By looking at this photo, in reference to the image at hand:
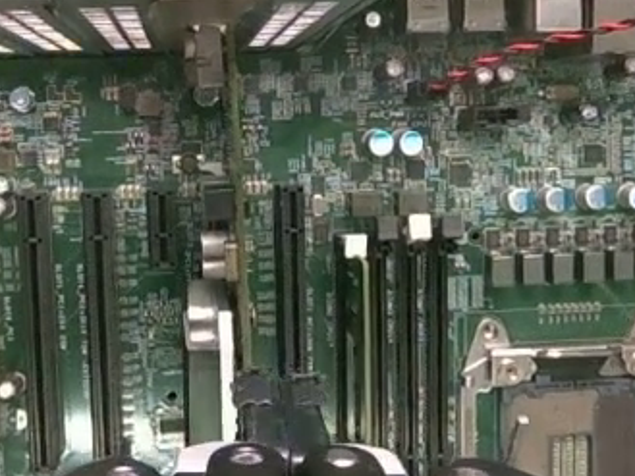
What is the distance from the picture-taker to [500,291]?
0.266 m

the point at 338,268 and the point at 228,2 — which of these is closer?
the point at 228,2

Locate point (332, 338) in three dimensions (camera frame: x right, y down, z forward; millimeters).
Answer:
(5, 33, 258)

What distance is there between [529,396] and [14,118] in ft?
0.639

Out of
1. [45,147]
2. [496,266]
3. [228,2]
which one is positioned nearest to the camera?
[228,2]

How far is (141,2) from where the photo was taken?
0.140 metres

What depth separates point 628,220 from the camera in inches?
10.65

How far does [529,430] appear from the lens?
0.898ft

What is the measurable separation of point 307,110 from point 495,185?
6.8cm

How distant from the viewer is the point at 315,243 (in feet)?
0.831

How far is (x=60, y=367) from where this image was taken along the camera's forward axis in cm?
24.5

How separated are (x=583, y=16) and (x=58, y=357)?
0.195 meters

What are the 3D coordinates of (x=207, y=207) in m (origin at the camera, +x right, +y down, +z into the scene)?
(-0.028, -0.008, 0.189)

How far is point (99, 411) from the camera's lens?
0.813 ft

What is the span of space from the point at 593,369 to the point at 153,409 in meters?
0.150

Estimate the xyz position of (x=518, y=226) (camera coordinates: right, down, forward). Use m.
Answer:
(0.067, -0.004, 0.264)

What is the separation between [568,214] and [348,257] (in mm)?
82

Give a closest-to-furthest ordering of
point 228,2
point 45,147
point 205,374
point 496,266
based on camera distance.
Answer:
point 228,2
point 205,374
point 45,147
point 496,266

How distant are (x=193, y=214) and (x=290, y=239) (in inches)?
1.28

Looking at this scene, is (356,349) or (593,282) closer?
(356,349)

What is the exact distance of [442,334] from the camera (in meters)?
0.262

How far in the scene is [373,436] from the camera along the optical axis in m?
0.263
